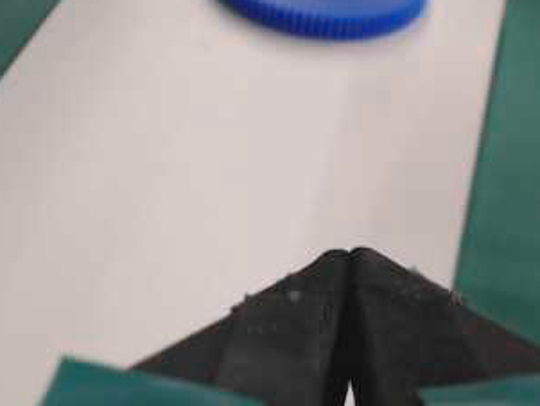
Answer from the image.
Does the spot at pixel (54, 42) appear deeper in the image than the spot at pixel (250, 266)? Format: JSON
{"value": true}
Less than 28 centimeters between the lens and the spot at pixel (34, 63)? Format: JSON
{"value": false}
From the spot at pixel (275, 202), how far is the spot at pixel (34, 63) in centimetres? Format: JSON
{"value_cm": 13.4}
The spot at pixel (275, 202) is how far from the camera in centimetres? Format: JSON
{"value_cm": 46.0}
